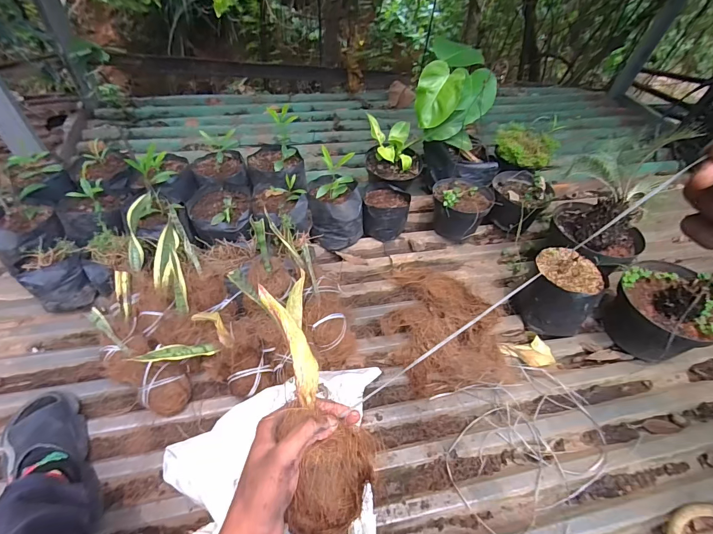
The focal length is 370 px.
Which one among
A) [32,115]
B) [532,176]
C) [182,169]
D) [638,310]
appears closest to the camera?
[638,310]

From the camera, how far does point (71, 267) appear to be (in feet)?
2.65

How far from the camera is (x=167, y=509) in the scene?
62.0cm

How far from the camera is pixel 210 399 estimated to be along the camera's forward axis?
75.3 centimetres

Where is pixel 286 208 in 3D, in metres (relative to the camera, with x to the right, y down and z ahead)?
(-0.187, -0.155, 0.986)

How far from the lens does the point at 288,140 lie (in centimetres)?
135.4

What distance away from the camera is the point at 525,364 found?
2.728ft

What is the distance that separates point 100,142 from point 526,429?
1500 millimetres

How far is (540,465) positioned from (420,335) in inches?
12.69

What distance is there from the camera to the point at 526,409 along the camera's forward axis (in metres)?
0.77

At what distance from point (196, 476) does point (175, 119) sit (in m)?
1.29

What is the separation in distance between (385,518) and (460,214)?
718mm

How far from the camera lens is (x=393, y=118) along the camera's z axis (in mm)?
1515

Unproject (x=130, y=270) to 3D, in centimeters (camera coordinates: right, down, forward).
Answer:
(-49.3, 0.8, 81.0)

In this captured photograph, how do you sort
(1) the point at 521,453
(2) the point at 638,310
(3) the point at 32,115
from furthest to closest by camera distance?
(3) the point at 32,115 > (2) the point at 638,310 > (1) the point at 521,453

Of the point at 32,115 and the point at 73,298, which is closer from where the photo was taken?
the point at 73,298

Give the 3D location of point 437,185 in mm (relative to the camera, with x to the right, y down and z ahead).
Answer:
(241, -241, 1097)

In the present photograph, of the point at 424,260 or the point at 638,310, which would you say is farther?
the point at 424,260

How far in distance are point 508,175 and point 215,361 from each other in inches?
37.63

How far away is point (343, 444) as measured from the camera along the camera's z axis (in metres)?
0.32

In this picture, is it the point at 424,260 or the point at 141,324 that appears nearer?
the point at 141,324

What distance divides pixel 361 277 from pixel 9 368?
2.569 feet

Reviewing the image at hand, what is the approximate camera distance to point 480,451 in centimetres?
70.9
